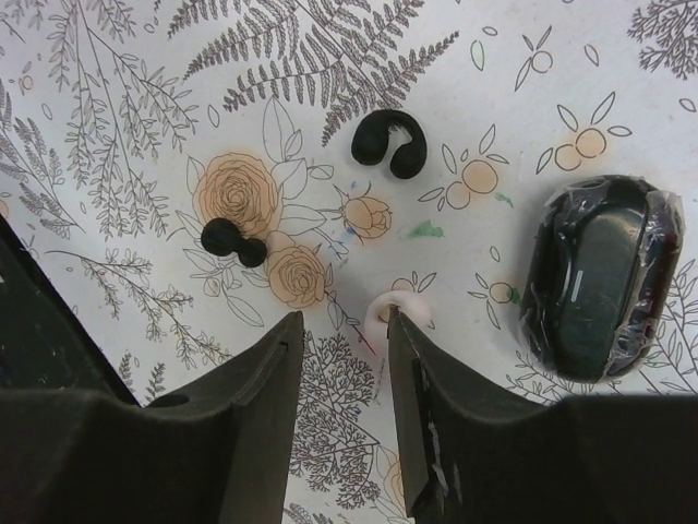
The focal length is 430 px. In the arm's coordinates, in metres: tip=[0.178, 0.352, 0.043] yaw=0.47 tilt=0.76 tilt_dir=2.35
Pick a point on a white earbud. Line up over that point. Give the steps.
White earbud: at (408, 300)
Going straight down, the gripper lands at: (364, 304)
Error right in the image ≈ 0.017 m
Error up in the image ≈ 0.003 m
Image right, in the arm's axes = (cos(yaw), sin(yaw)) = (cos(0.47), sin(0.47)) = (0.892, 0.453)
Image up, in the arm's axes = (-sin(yaw), cos(yaw)) = (-0.453, 0.892)
Move = error right · image right + error up · image up = 0.017 · (0.892, 0.453) + 0.003 · (-0.453, 0.892) = (0.014, 0.010) m
Goal = tip + move = (0.178, 0.352) + (0.014, 0.010) = (0.192, 0.362) m
Length of the move = √(0.014² + 0.010²) = 0.017 m
Lined up before moving (within 0.02 m)? 0.017 < 0.02, so yes
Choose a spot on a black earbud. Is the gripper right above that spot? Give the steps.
Black earbud: at (372, 137)
Going straight down, the gripper lands at: (364, 304)
Error right in the image ≈ 0.006 m
Error up in the image ≈ 0.064 m
Image right, in the arm's axes = (cos(yaw), sin(yaw)) = (cos(0.47), sin(0.47)) = (0.892, 0.453)
Image up, in the arm's axes = (-sin(yaw), cos(yaw)) = (-0.453, 0.892)
Move = error right · image right + error up · image up = 0.006 · (0.892, 0.453) + 0.064 · (-0.453, 0.892) = (-0.024, 0.060) m
Goal = tip + move = (0.178, 0.352) + (-0.024, 0.060) = (0.154, 0.412) m
Length of the move = √((-0.024)² + 0.060²) = 0.065 m
Lined up (within 0.02 m)? 0.065 ≥ 0.02, so no
